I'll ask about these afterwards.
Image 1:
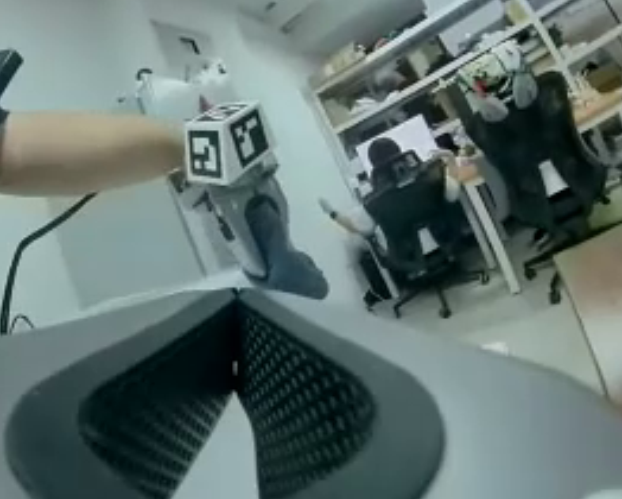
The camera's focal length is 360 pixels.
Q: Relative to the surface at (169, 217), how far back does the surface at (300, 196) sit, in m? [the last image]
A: 1.59 meters
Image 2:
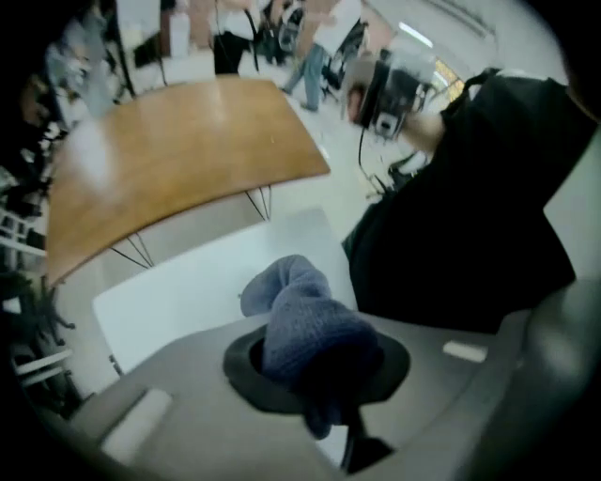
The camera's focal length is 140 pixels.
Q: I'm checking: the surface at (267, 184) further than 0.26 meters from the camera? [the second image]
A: yes
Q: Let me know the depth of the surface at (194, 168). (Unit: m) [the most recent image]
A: 0.29 meters
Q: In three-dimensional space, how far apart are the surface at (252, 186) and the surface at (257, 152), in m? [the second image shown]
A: 0.12 meters
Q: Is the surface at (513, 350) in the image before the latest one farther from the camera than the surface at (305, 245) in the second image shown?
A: yes
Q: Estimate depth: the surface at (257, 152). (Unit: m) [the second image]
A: 0.37 meters
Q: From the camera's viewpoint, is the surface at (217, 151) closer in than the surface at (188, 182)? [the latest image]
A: no
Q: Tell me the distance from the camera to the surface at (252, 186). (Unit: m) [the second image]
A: 0.35 meters
